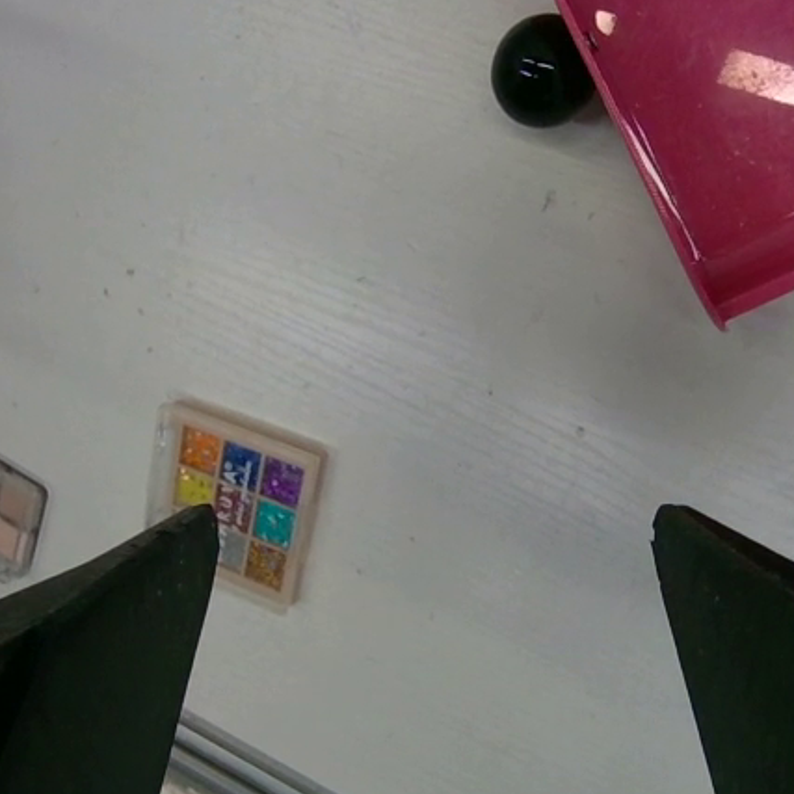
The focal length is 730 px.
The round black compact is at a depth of 19.8cm.
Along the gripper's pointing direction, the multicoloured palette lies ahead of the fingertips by 8.7cm.
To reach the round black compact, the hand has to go right.
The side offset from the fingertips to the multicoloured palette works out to 7.9cm left.
